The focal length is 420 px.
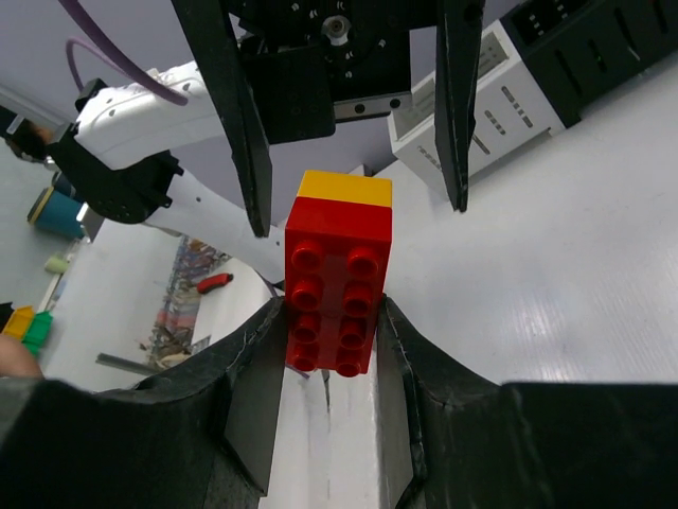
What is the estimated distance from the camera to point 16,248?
7.541 ft

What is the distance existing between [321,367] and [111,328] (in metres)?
2.449

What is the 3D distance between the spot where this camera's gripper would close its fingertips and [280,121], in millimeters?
125

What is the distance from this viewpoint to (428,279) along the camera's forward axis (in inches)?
23.50

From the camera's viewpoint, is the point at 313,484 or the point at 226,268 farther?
the point at 226,268

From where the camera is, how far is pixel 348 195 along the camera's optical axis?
138 mm

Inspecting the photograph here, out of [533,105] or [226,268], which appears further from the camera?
[226,268]

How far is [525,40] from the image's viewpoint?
0.528 metres

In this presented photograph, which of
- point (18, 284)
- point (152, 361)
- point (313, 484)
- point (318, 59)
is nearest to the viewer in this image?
point (318, 59)

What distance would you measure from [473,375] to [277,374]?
61 mm

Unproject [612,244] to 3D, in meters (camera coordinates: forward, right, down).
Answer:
(0.434, 0.280, -0.008)

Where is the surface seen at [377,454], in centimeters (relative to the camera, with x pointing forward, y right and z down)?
(52.1, 3.8, 25.5)

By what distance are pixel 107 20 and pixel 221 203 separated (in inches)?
15.02

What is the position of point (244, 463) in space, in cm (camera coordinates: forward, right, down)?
(8.3, -2.1, 4.2)

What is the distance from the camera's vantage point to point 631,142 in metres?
0.468

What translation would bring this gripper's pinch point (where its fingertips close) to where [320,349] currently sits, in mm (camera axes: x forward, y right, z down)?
(1, -4, 17)

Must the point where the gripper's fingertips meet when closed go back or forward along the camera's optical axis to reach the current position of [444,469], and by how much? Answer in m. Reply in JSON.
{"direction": "back", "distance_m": 0.095}

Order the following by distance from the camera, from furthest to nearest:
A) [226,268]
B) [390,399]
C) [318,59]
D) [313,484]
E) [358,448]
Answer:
1. [226,268]
2. [313,484]
3. [358,448]
4. [318,59]
5. [390,399]

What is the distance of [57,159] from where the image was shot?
15.36 inches

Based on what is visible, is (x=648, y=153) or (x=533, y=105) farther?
(x=533, y=105)

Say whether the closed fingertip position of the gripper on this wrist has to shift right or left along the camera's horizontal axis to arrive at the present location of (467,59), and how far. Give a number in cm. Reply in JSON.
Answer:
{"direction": "right", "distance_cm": 5.6}

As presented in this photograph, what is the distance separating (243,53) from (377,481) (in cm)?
49.0

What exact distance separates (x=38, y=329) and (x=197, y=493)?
250.5cm

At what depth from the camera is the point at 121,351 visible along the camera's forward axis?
2.184m

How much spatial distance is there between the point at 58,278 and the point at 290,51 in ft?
8.993

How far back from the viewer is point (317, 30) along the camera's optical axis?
0.678 feet

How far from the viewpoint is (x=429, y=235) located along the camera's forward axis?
2.076 ft
